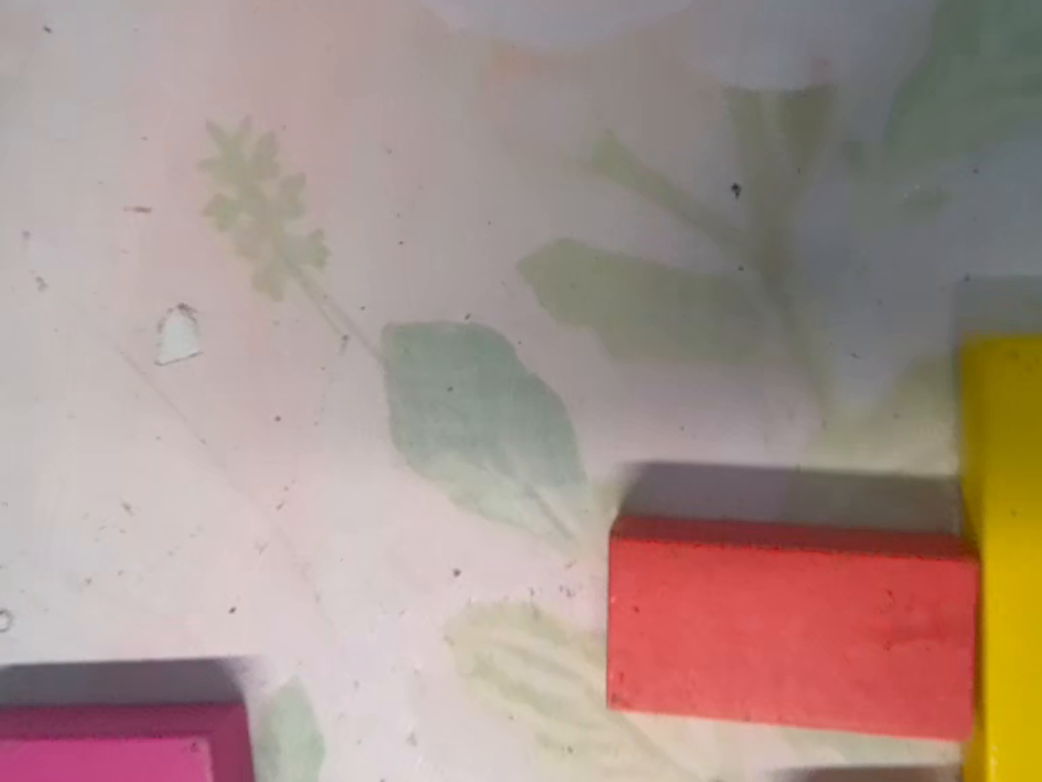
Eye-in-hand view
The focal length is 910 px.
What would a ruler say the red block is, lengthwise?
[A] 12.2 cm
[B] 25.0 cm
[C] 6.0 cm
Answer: C
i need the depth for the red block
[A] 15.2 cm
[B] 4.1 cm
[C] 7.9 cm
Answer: A
